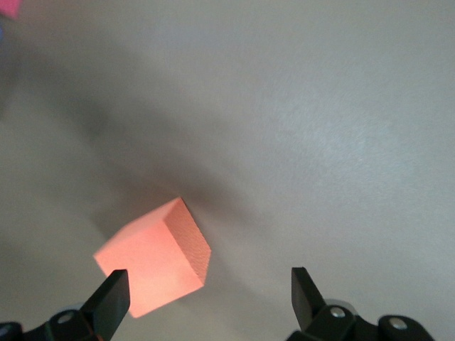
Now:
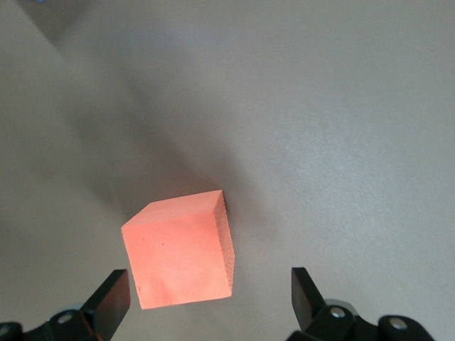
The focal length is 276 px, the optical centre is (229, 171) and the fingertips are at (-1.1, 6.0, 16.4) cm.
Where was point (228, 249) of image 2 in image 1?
[196, 247]
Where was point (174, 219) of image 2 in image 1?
[139, 236]
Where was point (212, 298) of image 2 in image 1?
[186, 292]
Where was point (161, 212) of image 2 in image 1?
[130, 232]
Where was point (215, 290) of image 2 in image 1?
[188, 285]
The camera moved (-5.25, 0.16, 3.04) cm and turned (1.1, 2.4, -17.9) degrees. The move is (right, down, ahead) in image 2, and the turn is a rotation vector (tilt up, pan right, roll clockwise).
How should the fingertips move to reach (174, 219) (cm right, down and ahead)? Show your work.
In image 1: (139, 236)
Lens distortion: small
Without the rotation = (139, 236) rotated by (-1.1, -2.4, 17.9) degrees = (109, 209)
Disparity in x = 109 - 174 = -65 px
Pixels from centre = 109 - 229 = -120 px
Depth = (focal length * move right - pixels from centre * move ahead) / disparity = (276 * (-5.25) - (-120) * 3.04) / (-65) = (-1449 - (-364.8)) / (-65) = -1084.2 / (-65) = 16.7 cm
Right of the camera = (x - centre x) * depth / focal length = (174 - 229) * 16.7 / 276 = -3.3 cm
Down from the camera = (y - centre y) * depth / focal length = (219 - 171) * 16.7 / 276 = 2.9 cm
Offset = (right, down, depth) - fingertips = (-3.3, 2.9, 16.7) - (-1.1, 6.0, 16.4) = (-2.2, -3.1, 0.3) cm
Between the fingers? no
